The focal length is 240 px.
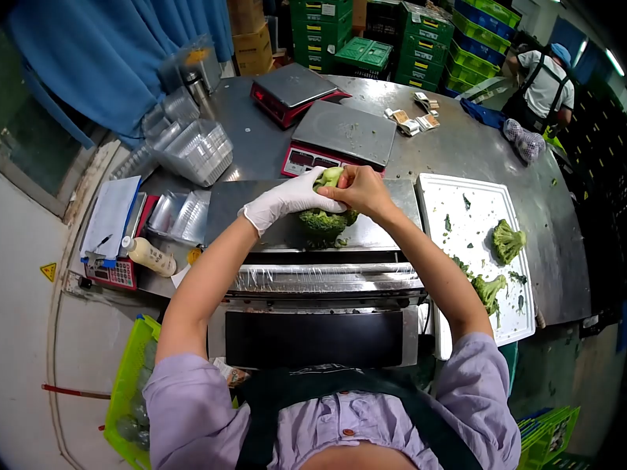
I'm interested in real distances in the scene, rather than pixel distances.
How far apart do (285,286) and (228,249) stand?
17.6cm

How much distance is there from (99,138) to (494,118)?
1827 mm

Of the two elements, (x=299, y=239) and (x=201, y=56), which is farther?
(x=201, y=56)

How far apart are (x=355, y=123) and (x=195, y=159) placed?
1.612 ft

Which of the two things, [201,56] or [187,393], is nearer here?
[187,393]

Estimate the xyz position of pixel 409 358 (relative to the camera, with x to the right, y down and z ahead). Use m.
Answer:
(0.217, 0.270, 0.454)

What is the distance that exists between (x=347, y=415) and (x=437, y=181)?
2.277ft

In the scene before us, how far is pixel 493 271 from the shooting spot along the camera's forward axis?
1.899ft

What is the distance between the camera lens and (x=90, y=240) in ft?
1.747

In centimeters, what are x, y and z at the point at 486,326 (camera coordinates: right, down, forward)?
(25.9, 13.1, 26.9)

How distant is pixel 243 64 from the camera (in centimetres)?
145.2

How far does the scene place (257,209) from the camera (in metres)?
0.329

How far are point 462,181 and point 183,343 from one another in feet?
2.863

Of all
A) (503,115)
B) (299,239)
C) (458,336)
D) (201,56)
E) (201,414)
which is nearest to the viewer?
(201,414)

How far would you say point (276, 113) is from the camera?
809mm

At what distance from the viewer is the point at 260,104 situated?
0.865m

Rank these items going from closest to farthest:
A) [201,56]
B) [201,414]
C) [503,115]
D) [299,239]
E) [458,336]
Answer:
[201,414] → [458,336] → [299,239] → [201,56] → [503,115]

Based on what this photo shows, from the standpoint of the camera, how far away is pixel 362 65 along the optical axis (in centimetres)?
147.5

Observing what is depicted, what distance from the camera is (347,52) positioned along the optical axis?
1.489 metres

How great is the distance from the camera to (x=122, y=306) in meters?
0.810

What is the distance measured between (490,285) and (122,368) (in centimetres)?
108.8

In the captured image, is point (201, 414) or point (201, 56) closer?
point (201, 414)

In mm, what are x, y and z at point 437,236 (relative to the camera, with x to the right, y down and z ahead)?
(355, 3, 625)
